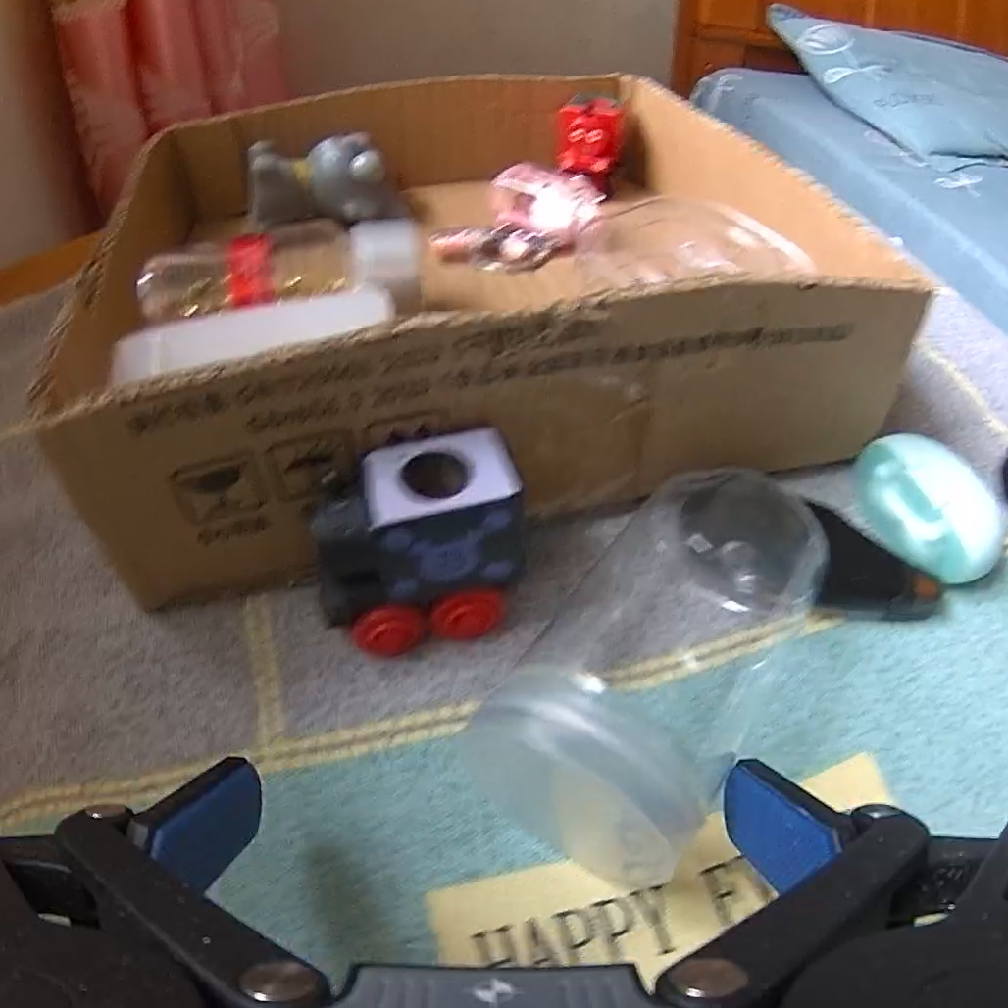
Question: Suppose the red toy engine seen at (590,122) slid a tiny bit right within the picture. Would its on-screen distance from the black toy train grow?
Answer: yes

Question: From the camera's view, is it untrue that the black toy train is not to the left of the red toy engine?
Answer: yes

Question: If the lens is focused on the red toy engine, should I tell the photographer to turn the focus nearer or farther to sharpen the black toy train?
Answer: nearer

